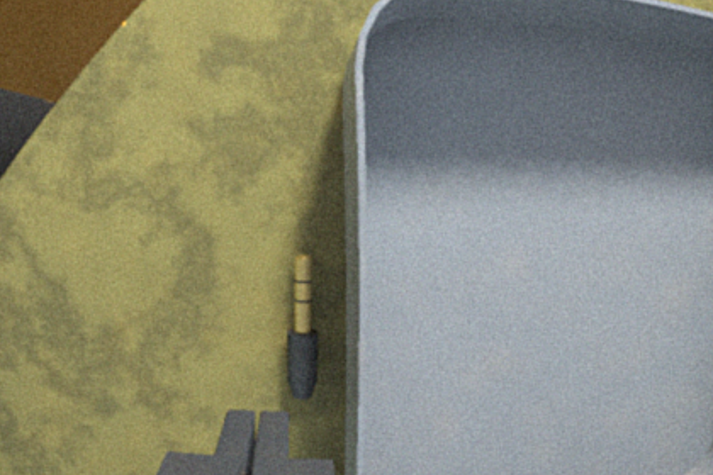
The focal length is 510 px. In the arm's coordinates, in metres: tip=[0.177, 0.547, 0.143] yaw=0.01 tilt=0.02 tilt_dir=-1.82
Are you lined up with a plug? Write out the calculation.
Plug: pixel (303, 335)
Where the gripper would land: (267, 376)
Gap right in the picture ≈ 0.013 m
Gap up in the picture ≈ 0.022 m
Picture right, in the arm's axes = (cos(yaw), sin(yaw)) = (cos(0.01), sin(0.01)) = (1.000, 0.010)
Picture up, in the arm's axes = (-sin(yaw), cos(yaw)) = (-0.010, 1.000)
Move = gap right * picture right + gap up * picture up = 0.013 * (1.000, 0.010) + 0.022 * (-0.010, 1.000) = (0.013, 0.022) m
Goal = tip + move = (0.177, 0.547) + (0.013, 0.022) = (0.190, 0.569) m
Length of the move = sqrt(0.013^2 + 0.022^2) = 0.026 m
Lined up (within 0.02 m)? 0.026 >= 0.02, so no
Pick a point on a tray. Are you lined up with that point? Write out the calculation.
Tray: pixel (569, 253)
Where the gripper would land: (267, 376)
Gap right in the picture ≈ 0.125 m
Gap up in the picture ≈ 0.053 m
Picture right, in the arm's axes = (cos(yaw), sin(yaw)) = (cos(0.01), sin(0.01)) = (1.000, 0.010)
Picture up, in the arm's axes = (-sin(yaw), cos(yaw)) = (-0.010, 1.000)
Move = gap right * picture right + gap up * picture up = 0.125 * (1.000, 0.010) + 0.053 * (-0.010, 1.000) = (0.124, 0.054) m
Goal = tip + move = (0.177, 0.547) + (0.124, 0.054) = (0.301, 0.601) m
Length of the move = sqrt(0.124^2 + 0.054^2) = 0.135 m
Lined up (within 0.02 m)? 0.135 >= 0.02, so no
